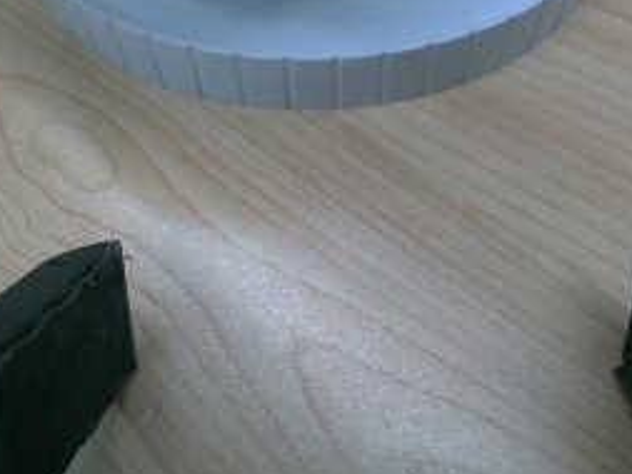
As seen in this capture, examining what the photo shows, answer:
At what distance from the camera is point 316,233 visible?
109 millimetres

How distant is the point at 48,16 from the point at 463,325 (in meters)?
0.127

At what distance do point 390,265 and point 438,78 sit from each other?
1.81 inches

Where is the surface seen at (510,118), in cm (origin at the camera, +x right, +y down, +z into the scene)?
(4.4, -2.7, 12.1)

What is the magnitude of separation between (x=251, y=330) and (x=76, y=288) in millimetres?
36

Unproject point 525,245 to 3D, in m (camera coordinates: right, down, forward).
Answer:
(0.042, 0.002, 0.107)

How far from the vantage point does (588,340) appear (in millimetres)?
98

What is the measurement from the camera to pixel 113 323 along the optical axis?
0.080 m

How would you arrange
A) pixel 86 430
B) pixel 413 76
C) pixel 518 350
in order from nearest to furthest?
1. pixel 86 430
2. pixel 518 350
3. pixel 413 76

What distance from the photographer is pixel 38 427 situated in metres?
0.064

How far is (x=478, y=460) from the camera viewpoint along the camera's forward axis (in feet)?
0.293

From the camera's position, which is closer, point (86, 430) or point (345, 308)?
point (86, 430)

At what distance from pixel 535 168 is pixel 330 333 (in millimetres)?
57

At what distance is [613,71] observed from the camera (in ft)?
0.414

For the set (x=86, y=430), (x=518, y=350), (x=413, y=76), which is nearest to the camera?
(x=86, y=430)

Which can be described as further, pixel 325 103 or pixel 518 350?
pixel 325 103

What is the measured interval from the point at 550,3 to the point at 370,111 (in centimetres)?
4.8

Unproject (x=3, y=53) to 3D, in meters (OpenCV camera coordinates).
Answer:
(-0.077, -0.045, 0.134)

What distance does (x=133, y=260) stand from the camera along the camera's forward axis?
0.108 metres

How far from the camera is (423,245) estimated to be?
10.7cm

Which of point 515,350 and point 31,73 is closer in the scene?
point 515,350

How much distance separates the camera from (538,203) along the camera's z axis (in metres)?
0.111

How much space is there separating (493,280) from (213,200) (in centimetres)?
5.8
